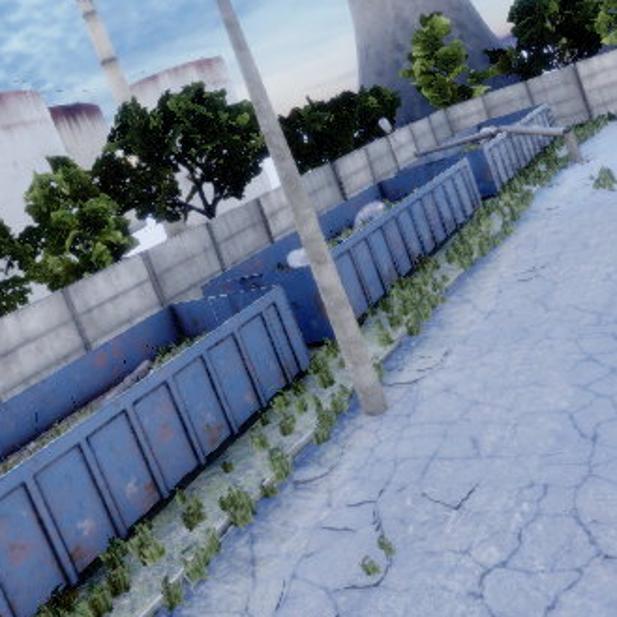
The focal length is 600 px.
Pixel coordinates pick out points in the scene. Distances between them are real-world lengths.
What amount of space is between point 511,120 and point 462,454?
30009 millimetres

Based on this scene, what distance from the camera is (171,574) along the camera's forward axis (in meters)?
9.87

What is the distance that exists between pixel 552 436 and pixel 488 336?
413 cm

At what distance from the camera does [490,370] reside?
12.0 metres

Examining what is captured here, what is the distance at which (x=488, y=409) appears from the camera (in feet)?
35.5

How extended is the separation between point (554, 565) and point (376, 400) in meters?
4.87

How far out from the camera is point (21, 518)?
963cm

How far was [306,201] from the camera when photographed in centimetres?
1093

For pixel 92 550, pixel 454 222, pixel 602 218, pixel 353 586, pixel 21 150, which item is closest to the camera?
pixel 353 586

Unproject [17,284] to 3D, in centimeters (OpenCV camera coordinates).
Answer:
(-971, -91, 1988)

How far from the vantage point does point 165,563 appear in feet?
33.4

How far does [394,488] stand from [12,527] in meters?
5.74

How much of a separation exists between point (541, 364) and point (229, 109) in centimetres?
1971

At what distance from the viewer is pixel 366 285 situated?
684 inches

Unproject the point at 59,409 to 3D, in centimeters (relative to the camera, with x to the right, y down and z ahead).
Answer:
(-589, 226, 1459)

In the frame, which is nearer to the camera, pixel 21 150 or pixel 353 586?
pixel 353 586

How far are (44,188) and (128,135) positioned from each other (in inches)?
187

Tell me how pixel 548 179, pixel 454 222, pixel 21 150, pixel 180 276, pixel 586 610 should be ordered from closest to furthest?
pixel 586 610 < pixel 180 276 < pixel 454 222 < pixel 548 179 < pixel 21 150

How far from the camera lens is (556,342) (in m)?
12.1

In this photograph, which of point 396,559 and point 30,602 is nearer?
point 396,559

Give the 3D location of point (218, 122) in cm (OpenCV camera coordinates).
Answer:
(-425, -877, 2697)

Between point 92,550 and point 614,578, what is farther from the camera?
point 92,550

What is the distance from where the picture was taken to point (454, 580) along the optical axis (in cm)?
777
